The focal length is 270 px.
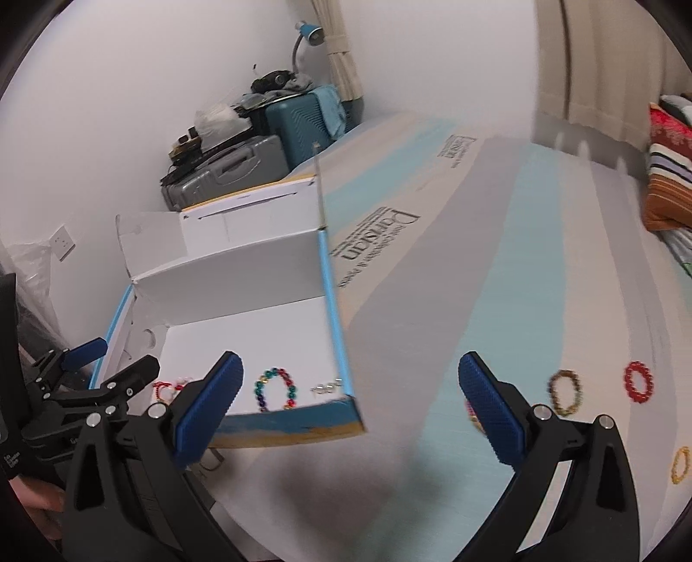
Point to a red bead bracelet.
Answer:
(639, 381)

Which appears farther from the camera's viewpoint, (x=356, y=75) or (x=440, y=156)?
(x=356, y=75)

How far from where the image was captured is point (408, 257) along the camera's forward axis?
455 mm

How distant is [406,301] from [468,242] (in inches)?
7.60

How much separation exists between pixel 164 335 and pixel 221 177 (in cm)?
55.1

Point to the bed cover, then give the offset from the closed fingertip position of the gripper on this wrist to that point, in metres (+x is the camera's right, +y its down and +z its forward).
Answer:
[476, 260], offset (0.213, -0.075, 0.300)

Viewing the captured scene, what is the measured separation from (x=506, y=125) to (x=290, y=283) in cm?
106.0

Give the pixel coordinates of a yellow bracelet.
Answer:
(680, 465)

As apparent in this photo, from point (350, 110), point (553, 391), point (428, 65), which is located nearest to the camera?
point (553, 391)

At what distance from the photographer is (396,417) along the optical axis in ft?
0.868

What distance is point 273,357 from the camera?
34.2 centimetres

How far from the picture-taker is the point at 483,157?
0.736 m

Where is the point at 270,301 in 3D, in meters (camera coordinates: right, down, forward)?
(-0.130, 0.031, 0.402)

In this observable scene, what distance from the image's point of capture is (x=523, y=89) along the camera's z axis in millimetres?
669

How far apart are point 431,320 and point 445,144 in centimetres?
75.3

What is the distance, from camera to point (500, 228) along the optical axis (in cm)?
48.7

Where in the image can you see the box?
(242, 277)

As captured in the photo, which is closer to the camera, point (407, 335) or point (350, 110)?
point (407, 335)

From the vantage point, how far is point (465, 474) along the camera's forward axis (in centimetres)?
20.4

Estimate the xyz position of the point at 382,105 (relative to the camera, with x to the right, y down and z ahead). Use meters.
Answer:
(0.137, -0.833, 1.053)

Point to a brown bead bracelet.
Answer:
(565,392)

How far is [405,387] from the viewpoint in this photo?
0.289m
